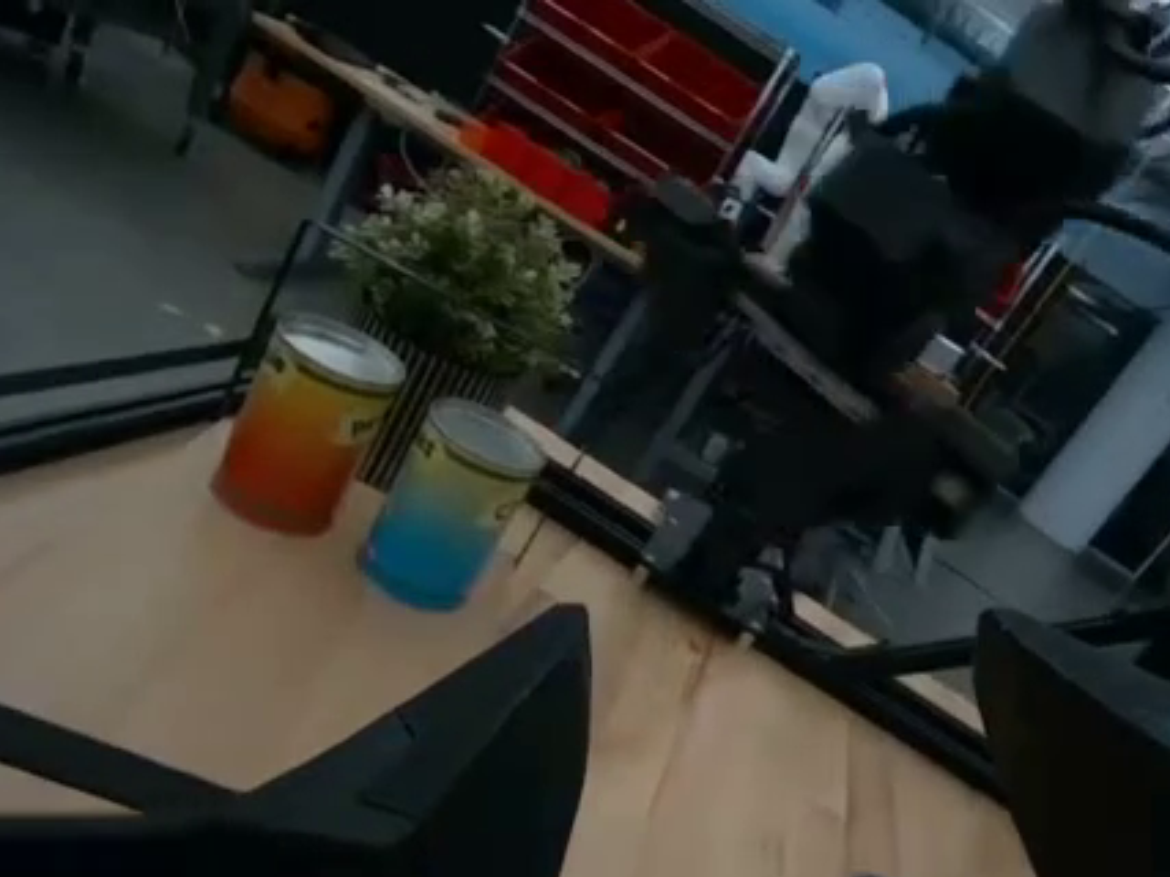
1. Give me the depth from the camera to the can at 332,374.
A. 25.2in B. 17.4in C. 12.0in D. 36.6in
B
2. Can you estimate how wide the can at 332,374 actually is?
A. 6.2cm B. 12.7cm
A
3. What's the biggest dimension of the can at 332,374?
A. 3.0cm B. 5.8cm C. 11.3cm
C
